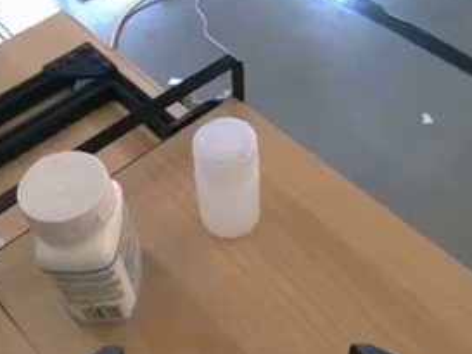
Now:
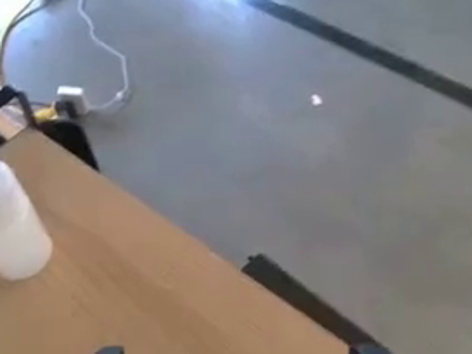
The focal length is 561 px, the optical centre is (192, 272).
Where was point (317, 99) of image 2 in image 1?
[428, 118]
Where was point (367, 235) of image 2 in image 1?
[467, 262]
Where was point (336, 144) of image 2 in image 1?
[443, 165]
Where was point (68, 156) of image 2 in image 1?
[274, 129]
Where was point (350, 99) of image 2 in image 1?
[464, 122]
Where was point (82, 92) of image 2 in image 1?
hidden
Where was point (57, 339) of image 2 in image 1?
[267, 298]
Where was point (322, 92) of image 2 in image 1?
[434, 112]
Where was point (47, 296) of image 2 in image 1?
[256, 256]
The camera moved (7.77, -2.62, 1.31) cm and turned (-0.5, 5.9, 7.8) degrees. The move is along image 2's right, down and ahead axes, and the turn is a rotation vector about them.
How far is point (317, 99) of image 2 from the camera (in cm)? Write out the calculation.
Same point in image 1: (428, 118)
Lens distortion: small
Corrected for the turn = (428, 118) rotated by (0.5, -5.9, -7.8) degrees = (341, 92)
Parallax in x = 341 − 317 = 24 px
Pixels from centre = 341 − 192 = 149 px
Depth = (focal length × move right − pixels from centre × move ahead) / parallax = (561 × 7.77 − 149 × 1.31) / 24 = (4358.97 − 195.19) / 24 = 4163.78 / 24 = 173.5 cm
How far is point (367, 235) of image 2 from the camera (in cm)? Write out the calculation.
Same point in image 1: (467, 262)
Lens distortion: small
Corrected for the turn = (467, 262) rotated by (0.5, -5.9, -7.8) degrees = (395, 226)
Parallax in x = 395 − 367 = 28 px
Pixels from centre = 395 − 192 = 203 px
Depth = (focal length × move right − pixels from centre × move ahead) / parallax = (561 × 7.77 − 203 × 1.31) / 28 = (4358.97 − 265.93) / 28 = 4093.04 / 28 = 146.2 cm
